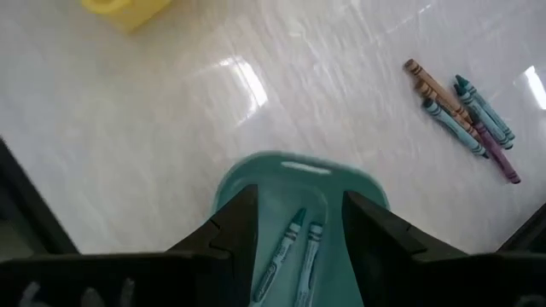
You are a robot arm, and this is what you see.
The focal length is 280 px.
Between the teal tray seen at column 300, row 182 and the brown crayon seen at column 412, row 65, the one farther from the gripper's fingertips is the brown crayon.
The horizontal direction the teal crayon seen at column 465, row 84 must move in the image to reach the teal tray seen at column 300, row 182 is left.
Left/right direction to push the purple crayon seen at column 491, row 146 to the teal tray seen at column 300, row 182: left.
